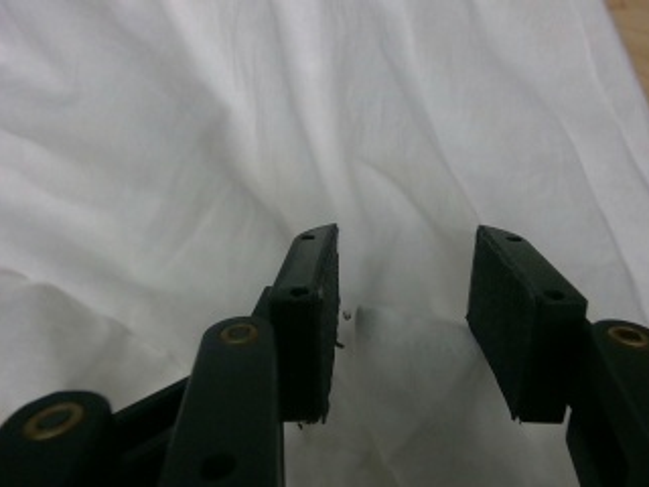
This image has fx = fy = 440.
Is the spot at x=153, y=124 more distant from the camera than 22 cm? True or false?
false

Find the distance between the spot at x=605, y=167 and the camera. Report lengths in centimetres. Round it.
about 16 cm

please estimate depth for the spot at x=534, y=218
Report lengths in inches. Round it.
about 6 in

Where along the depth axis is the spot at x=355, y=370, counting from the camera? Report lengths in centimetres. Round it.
about 11 cm

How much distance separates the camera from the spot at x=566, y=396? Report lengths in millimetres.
about 75 mm

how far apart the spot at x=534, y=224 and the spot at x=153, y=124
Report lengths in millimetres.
about 142 mm

